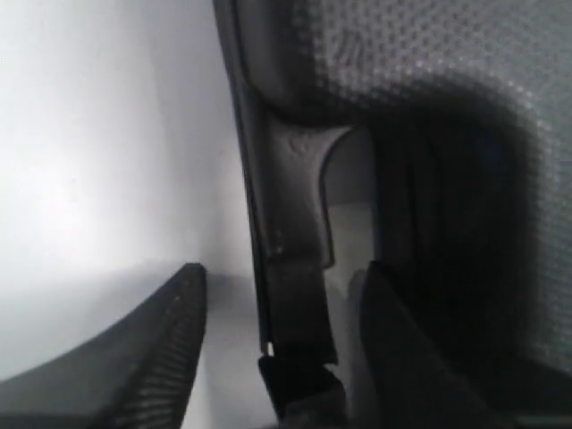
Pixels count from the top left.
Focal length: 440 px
How far does the point at x=208, y=290 lie from the point of view of this shot?
Answer: 0.131 m
From this vantage point, how far off is the point at x=273, y=193?
Answer: 0.088 m
For this photo, is the point at x=372, y=412 or the point at x=120, y=215 closer to the camera?
Answer: the point at x=120, y=215
Work out how much farther the point at x=195, y=340 lies from the camera than the point at x=510, y=389 does.
Answer: 0.045 m
i need the depth for the point at x=197, y=15
Answer: 0.114 m
